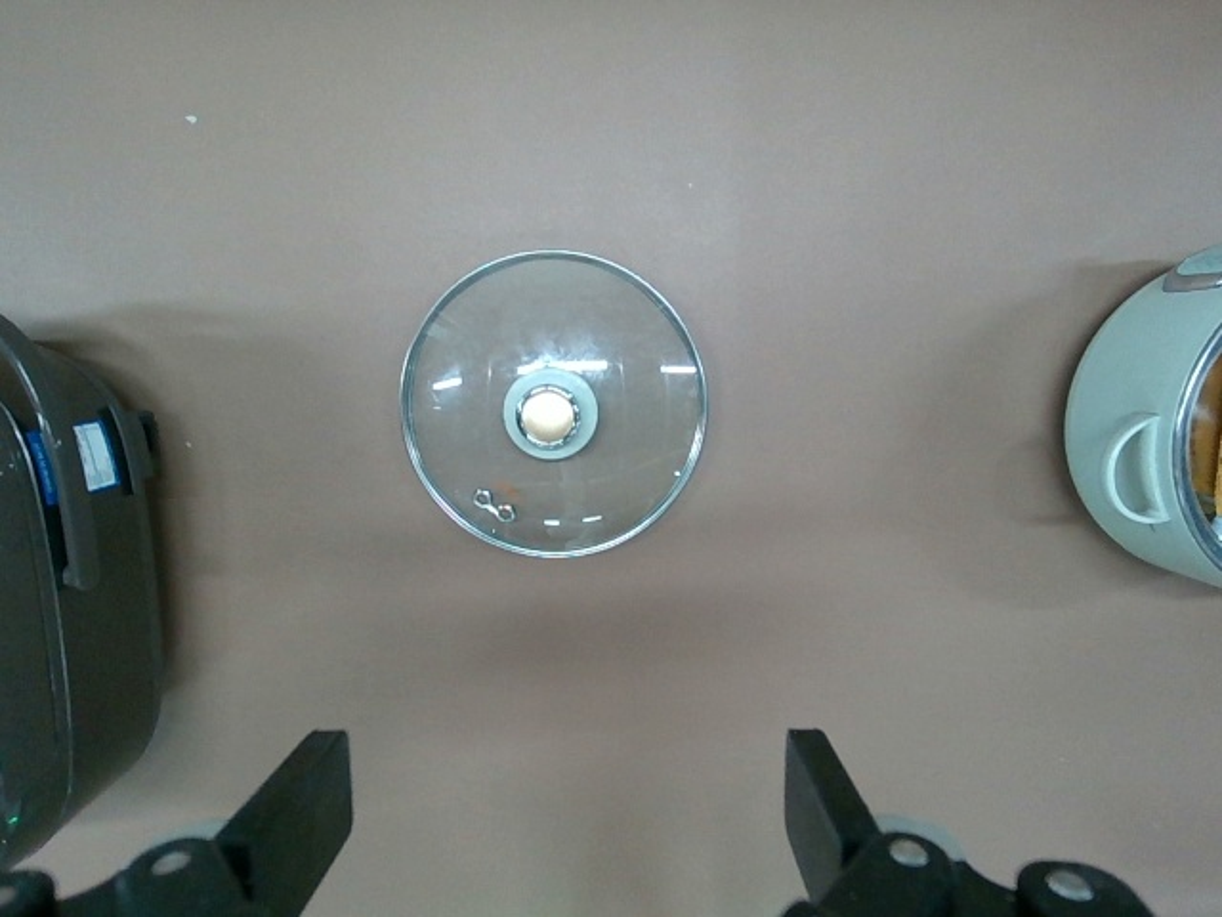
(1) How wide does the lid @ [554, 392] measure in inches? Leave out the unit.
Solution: 9.4
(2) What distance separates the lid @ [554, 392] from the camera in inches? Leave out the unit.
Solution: 21.2
